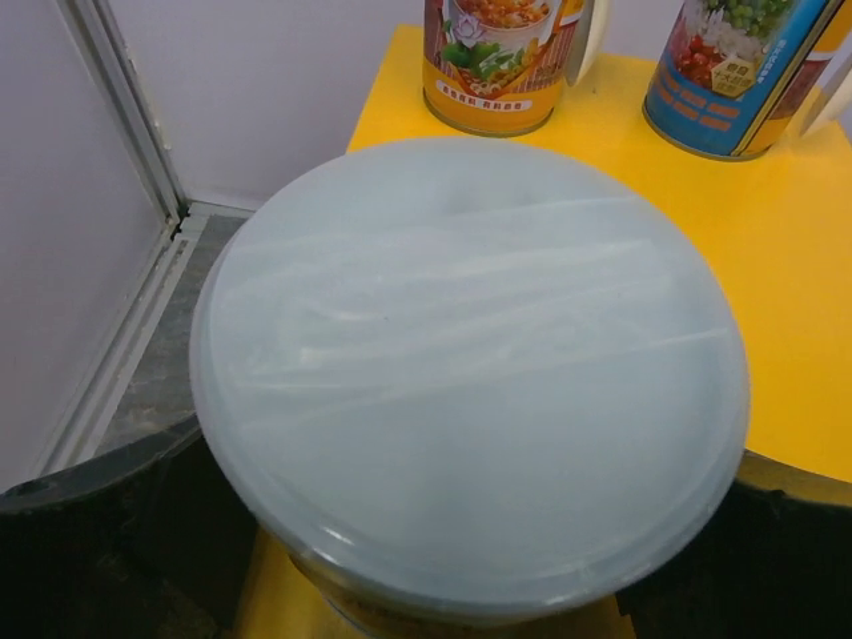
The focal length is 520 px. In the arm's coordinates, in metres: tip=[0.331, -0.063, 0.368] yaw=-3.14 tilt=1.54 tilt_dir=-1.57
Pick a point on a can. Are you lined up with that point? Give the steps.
Can: pixel (740, 65)
Where the gripper would land if lowered vertically: (425, 385)
Offset right in the picture ≈ 0.122 m
Offset up in the picture ≈ 0.129 m
Picture right, in the arm's axes = (cos(yaw), sin(yaw)) = (cos(-3.14), sin(-3.14)) = (-1.000, -0.002)
Picture up, in the arm's axes = (-sin(yaw), cos(yaw)) = (0.002, -1.000)
Move = offset right · picture right + offset up · picture up = 0.122 · (-1.000, -0.002) + 0.129 · (0.002, -1.000) = (-0.122, -0.129) m
New position = tip + move = (0.331, -0.063) + (-0.122, -0.129) = (0.209, -0.192) m
Length of the move = √((-0.122)² + (-0.129)²) = 0.178 m
Lined up (within 0.02 m)? 0.178 ≥ 0.02, so no
